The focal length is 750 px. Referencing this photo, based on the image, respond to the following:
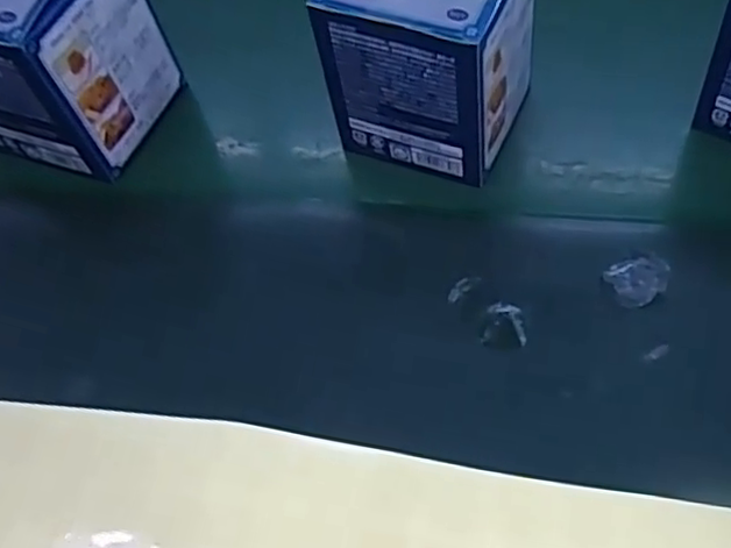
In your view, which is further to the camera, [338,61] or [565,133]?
[565,133]

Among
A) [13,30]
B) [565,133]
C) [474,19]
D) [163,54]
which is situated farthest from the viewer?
[565,133]

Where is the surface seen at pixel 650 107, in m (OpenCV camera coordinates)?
(0.225, -0.132, 0.576)

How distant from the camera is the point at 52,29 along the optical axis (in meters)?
0.367

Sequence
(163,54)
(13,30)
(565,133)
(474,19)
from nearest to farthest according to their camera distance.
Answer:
(474,19), (13,30), (163,54), (565,133)

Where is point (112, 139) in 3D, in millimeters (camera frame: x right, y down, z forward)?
(-130, -70, 420)

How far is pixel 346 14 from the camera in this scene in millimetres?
338

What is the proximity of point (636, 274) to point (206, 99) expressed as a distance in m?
0.432

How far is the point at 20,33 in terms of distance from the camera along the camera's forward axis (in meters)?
0.358

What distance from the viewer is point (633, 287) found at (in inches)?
13.32

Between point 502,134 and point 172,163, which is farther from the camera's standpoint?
point 172,163

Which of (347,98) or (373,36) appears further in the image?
(347,98)

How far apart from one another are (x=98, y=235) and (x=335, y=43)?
18.4cm

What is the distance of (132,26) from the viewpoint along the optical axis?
411mm

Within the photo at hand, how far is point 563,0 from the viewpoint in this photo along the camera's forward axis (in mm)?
540

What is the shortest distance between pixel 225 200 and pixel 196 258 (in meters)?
0.038

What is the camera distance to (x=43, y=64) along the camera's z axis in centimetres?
36.7

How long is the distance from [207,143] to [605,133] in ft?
1.042

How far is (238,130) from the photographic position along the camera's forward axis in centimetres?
67.8

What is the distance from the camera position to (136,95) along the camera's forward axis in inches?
16.83

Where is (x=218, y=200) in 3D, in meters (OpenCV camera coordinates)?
(-0.081, -0.041, 0.442)

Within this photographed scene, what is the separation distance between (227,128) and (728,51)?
1.441 ft

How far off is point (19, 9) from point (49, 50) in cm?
2.0
